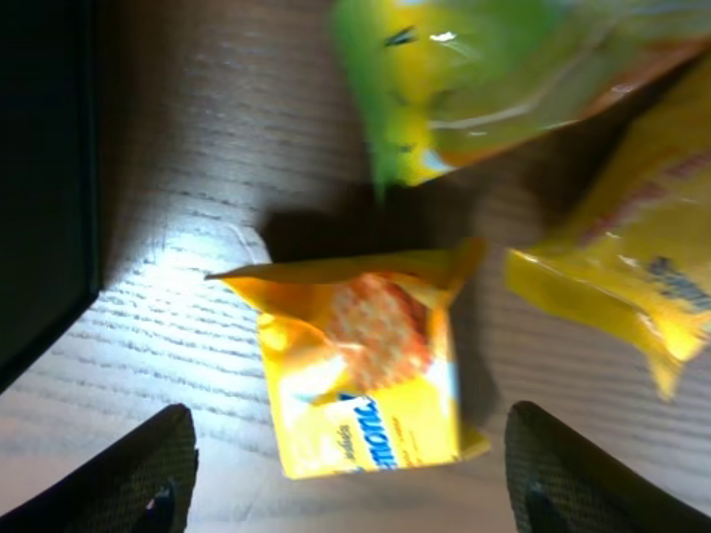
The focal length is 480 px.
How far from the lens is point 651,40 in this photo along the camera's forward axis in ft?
0.281

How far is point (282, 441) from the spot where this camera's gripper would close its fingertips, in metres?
0.039

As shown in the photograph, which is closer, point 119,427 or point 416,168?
point 416,168

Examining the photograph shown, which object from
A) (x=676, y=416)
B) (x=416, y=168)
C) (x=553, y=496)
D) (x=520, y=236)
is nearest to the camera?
(x=553, y=496)

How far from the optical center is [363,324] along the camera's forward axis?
0.361 feet

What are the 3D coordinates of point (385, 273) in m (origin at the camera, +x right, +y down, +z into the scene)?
(0.007, 0.001, 0.107)

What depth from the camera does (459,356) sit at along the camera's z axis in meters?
0.145

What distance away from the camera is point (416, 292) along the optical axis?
10.7 centimetres

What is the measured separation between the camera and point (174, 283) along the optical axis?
13.6cm

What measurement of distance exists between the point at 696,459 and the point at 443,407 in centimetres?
10.5

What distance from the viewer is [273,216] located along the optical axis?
0.421 feet

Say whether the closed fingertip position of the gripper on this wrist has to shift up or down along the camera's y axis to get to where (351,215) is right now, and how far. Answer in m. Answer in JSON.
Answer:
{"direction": "up", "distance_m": 0.048}

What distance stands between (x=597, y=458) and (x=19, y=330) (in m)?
0.115

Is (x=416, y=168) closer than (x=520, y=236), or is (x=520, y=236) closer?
(x=416, y=168)

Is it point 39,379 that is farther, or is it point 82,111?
point 39,379

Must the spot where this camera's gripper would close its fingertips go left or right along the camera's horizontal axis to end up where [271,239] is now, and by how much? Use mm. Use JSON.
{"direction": "left", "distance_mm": 20}

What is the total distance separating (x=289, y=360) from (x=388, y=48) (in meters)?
0.072

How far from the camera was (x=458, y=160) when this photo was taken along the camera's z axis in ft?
0.325

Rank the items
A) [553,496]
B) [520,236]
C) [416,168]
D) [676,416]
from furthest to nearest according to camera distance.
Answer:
[676,416] > [520,236] > [416,168] > [553,496]

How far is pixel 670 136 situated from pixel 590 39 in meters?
0.033

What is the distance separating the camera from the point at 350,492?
0.167 m

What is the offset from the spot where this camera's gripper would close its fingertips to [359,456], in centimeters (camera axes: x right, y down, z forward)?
(0.3, 1.5, 3.1)

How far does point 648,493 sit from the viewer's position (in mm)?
61

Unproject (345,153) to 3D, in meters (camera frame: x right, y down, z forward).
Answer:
(-0.003, -0.029, 0.122)

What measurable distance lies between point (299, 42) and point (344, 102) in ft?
0.056

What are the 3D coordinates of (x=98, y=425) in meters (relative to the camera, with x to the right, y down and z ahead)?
(-0.085, 0.053, 0.157)

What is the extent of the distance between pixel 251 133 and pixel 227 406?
0.283 ft
